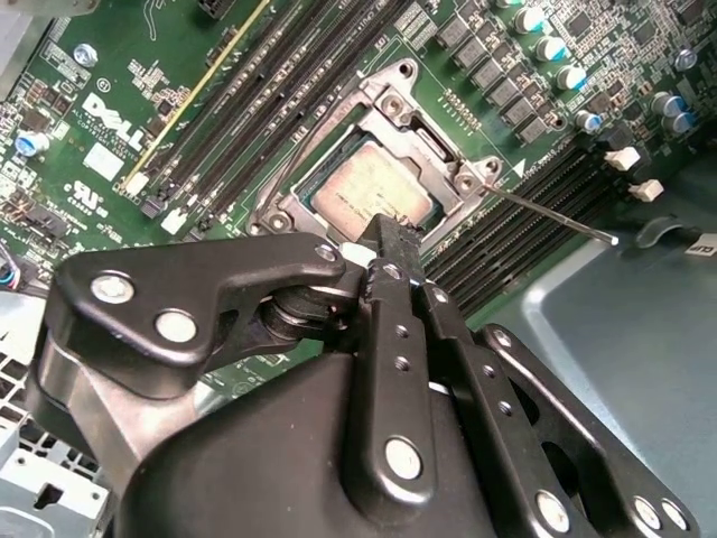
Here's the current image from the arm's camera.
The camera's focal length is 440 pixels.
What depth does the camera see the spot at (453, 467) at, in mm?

The camera is 75 mm from the spot at (453, 467).

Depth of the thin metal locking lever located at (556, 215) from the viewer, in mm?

153 mm.

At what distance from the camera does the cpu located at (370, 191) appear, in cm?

Looks like 19.1 cm.

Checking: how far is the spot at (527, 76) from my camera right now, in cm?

Maybe 17.8 cm.

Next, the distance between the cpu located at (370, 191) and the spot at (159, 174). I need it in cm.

~8.9 cm

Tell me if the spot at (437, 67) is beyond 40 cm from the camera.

no

